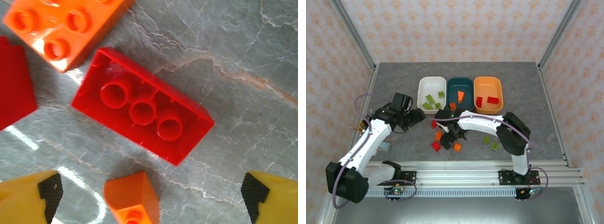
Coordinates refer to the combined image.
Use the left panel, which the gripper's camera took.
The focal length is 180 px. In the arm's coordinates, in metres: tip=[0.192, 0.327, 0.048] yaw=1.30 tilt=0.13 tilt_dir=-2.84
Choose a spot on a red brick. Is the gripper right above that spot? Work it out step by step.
Red brick: pixel (142, 105)
Spot straight below the gripper: (154, 148)
Error right in the image ~ -0.006 m
Error up in the image ~ 0.035 m
Image right, in the arm's axes = (cos(yaw), sin(yaw)) = (cos(1.30), sin(1.30)) = (0.267, 0.964)
Image up, in the arm's axes = (-sin(yaw), cos(yaw)) = (-0.964, 0.267)
Move = error right * image right + error up * image up = -0.006 * (0.267, 0.964) + 0.035 * (-0.964, 0.267) = (-0.035, 0.004) m
New position = tip + move = (0.192, 0.327) + (-0.035, 0.004) = (0.157, 0.331) m
Length of the move = sqrt((-0.035)**2 + 0.004**2) = 0.035 m
Lined up (within 0.02 m)? 0.035 >= 0.02, so no
